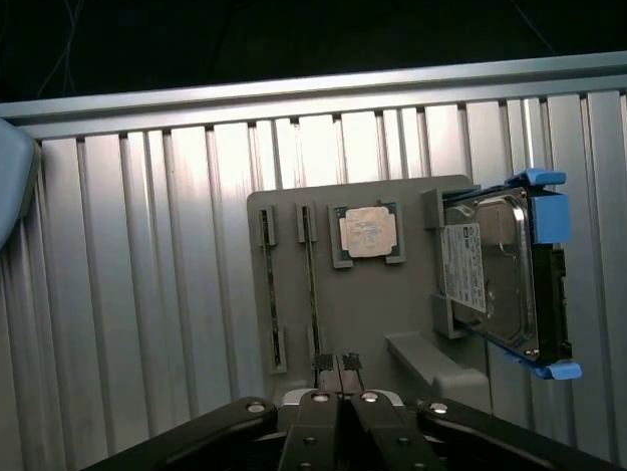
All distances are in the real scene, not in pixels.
The estimated distance from the spot at <466, 29> to the spot at <463, 73> is 98cm.
The camera depth at the spot at <157, 73> is 111cm.
Of the spot at <466, 29> and the spot at <463, 73>, the more remote from the camera is the spot at <466, 29>.
